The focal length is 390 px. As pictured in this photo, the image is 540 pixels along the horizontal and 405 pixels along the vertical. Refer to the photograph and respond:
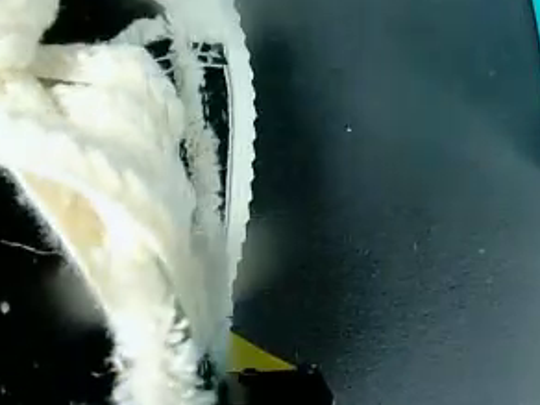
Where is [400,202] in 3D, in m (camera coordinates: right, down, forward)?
(0.048, 0.000, 0.138)

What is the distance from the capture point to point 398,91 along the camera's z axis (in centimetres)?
13.7

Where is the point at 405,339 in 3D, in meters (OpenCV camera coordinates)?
(0.055, 0.053, 0.141)

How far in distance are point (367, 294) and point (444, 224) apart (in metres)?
0.041

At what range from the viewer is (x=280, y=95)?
0.130m

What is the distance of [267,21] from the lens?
0.423ft

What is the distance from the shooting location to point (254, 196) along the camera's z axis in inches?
5.10

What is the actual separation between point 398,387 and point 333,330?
4.2cm

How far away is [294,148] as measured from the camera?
13.1 centimetres

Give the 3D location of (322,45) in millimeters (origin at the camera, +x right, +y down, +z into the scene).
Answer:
(20, -56, 132)

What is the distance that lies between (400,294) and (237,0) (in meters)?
0.123

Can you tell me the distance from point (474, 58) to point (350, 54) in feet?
0.195

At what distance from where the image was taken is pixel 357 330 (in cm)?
13.7

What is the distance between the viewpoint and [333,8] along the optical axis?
0.132 metres

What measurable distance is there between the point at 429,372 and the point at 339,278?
0.206 ft

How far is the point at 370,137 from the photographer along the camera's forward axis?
13.5 centimetres

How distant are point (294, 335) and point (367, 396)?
4.3 centimetres

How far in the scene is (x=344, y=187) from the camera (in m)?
0.134

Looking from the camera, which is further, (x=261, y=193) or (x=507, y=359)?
(x=507, y=359)
